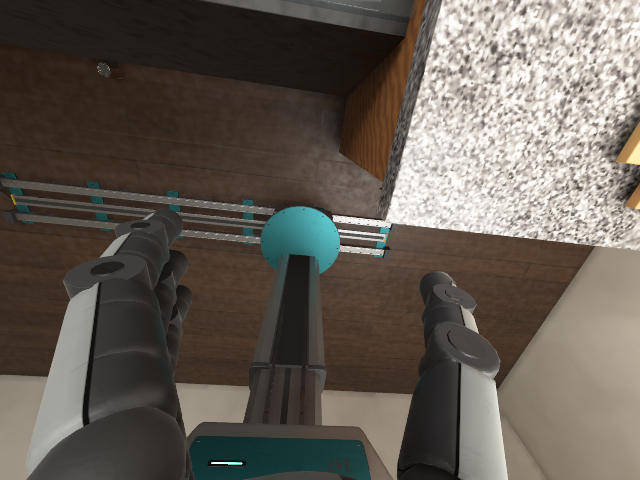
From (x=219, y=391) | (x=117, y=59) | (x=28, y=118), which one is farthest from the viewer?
(x=219, y=391)

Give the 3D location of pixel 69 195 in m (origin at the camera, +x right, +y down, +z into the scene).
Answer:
(-1.465, -0.260, 1.361)

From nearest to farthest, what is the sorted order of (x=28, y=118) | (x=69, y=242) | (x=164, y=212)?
1. (x=164, y=212)
2. (x=28, y=118)
3. (x=69, y=242)

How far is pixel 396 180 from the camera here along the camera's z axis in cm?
35.2

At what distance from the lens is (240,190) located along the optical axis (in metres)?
1.381

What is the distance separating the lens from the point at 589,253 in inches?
64.81

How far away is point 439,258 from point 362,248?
0.568 m

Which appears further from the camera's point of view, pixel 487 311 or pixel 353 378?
pixel 353 378

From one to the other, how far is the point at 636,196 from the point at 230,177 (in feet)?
4.728

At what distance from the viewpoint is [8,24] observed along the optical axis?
2.432 ft

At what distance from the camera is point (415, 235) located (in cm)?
154.2

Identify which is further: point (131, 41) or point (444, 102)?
point (131, 41)

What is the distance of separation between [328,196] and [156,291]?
4.447ft

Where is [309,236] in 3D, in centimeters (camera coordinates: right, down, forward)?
(-5.6, -1.9, 124.7)

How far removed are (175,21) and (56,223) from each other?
5.112 ft

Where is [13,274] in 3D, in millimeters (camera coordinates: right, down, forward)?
(-2062, 232, 1564)

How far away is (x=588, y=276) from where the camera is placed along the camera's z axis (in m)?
1.645

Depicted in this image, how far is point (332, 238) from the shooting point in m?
1.257

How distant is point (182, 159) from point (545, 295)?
270.0 centimetres

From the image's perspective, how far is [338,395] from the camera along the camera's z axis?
2.149 meters

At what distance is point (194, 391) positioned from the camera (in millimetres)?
2024

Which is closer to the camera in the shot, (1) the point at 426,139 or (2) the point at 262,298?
(1) the point at 426,139

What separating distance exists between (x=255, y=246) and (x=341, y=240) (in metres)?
0.570
